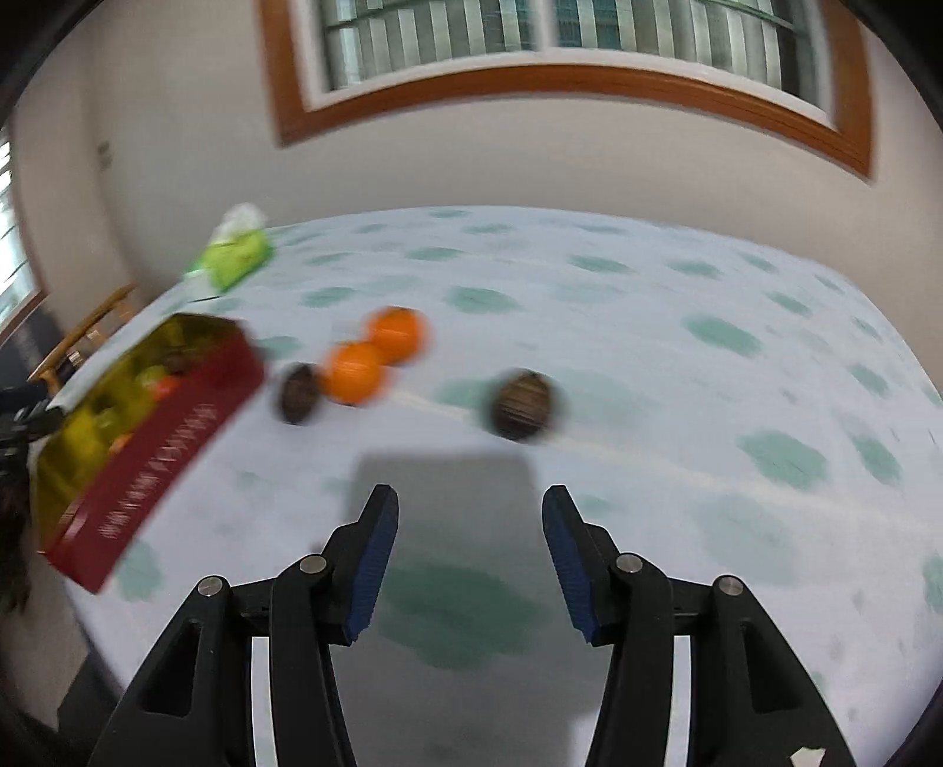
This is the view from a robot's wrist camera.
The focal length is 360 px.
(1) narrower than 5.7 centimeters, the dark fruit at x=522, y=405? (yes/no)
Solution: yes
